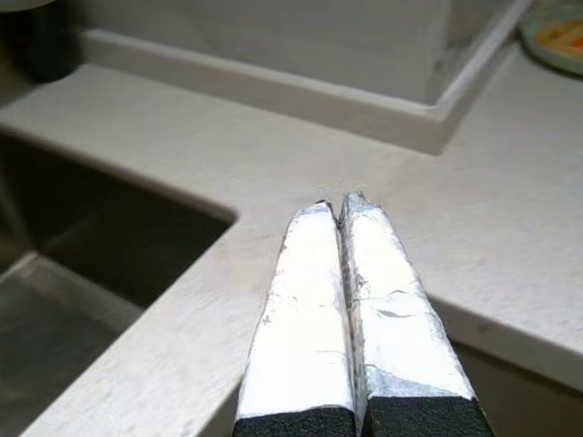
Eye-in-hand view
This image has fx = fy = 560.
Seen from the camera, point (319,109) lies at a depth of 59.4 cm.
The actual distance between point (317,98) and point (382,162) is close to 9.8 cm.
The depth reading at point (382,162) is 55.2 cm.
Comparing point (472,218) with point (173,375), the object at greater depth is point (472,218).
